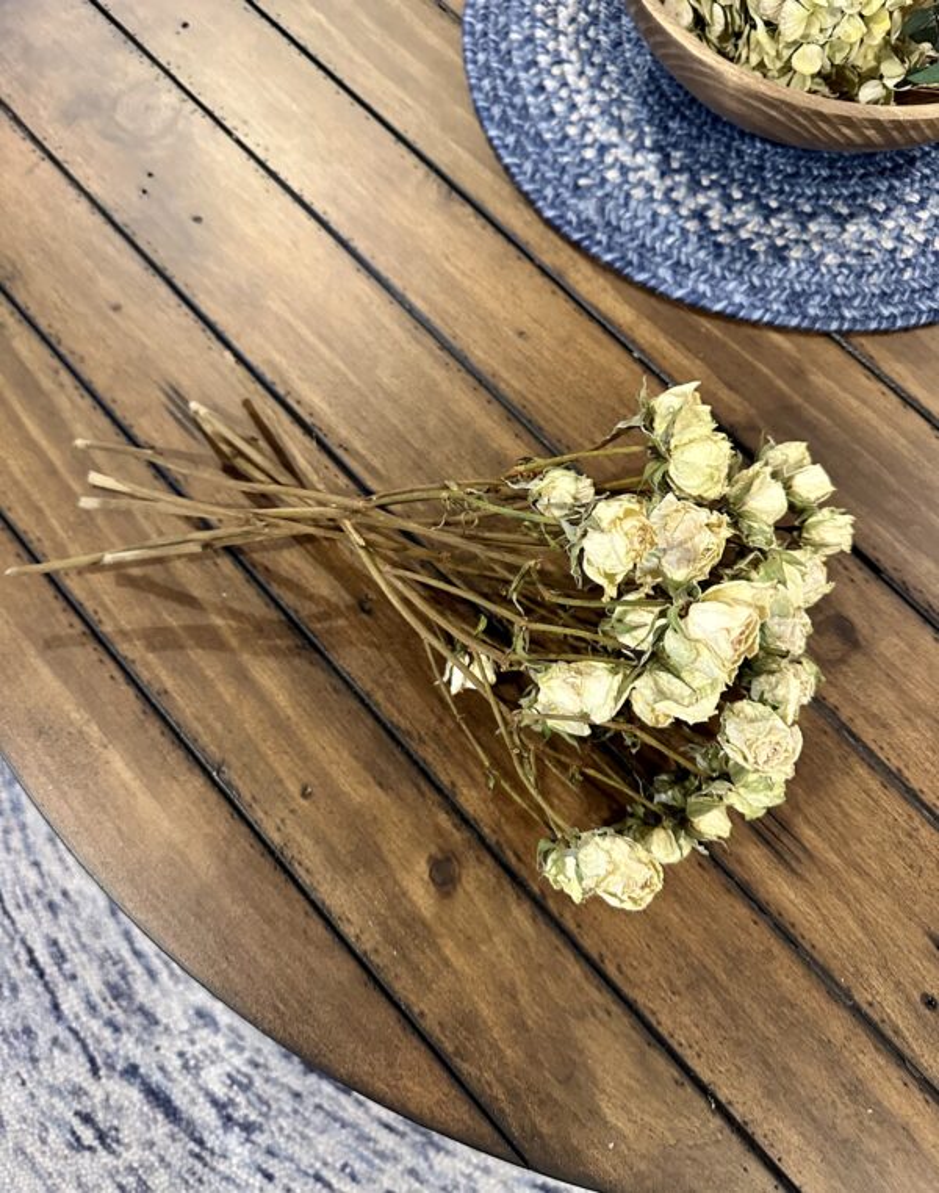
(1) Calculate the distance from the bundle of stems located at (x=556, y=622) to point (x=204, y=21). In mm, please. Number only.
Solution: 480
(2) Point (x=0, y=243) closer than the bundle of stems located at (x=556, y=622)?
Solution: Nope.
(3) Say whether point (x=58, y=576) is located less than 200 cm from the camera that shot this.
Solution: Yep.
